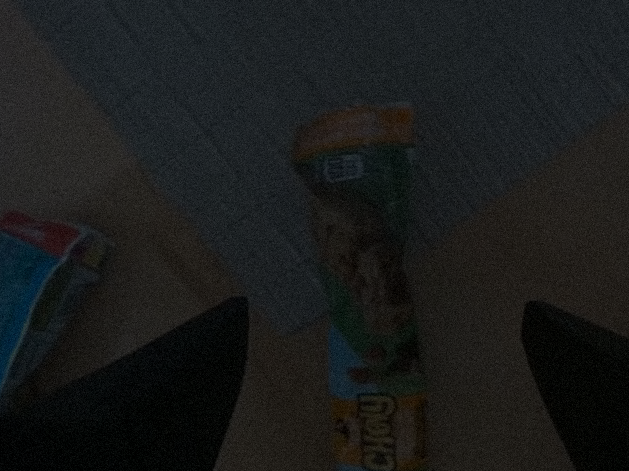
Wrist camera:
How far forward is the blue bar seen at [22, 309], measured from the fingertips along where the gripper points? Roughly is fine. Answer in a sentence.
The approach depth from the fingertips to the blue bar seen at [22, 309] is about 2 cm.
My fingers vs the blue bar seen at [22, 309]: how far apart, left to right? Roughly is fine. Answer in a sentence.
Compared with the fingertips, the blue bar seen at [22, 309] sits off to the side by 11 cm left.
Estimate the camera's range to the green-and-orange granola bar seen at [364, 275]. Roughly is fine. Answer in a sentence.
From the look of it, the green-and-orange granola bar seen at [364, 275] is 12 cm from the camera.
